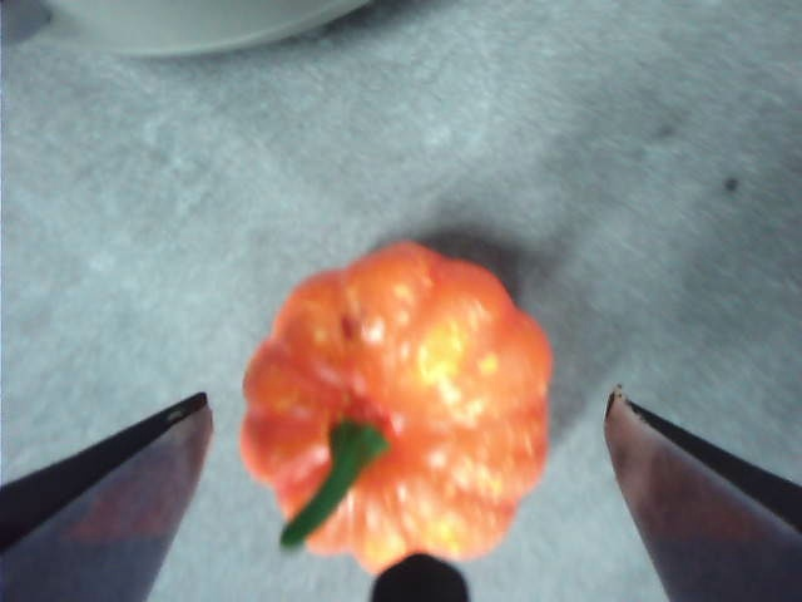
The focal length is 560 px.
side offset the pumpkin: 0.3 cm to the left
